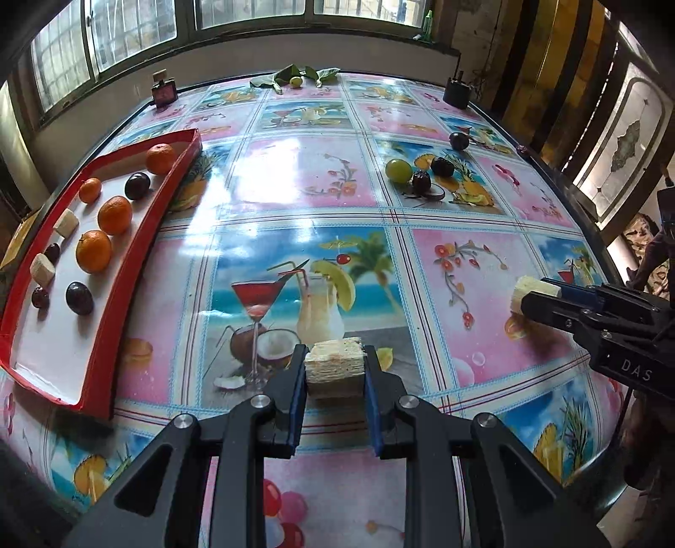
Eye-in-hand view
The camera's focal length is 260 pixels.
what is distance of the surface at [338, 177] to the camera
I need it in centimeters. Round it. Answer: 23 cm
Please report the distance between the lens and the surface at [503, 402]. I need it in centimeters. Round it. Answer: 13 cm
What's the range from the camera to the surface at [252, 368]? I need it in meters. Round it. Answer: 0.13 m
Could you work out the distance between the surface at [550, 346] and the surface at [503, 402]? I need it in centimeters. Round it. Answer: 7 cm
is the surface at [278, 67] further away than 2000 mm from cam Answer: nope
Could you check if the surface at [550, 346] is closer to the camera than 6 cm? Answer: nope
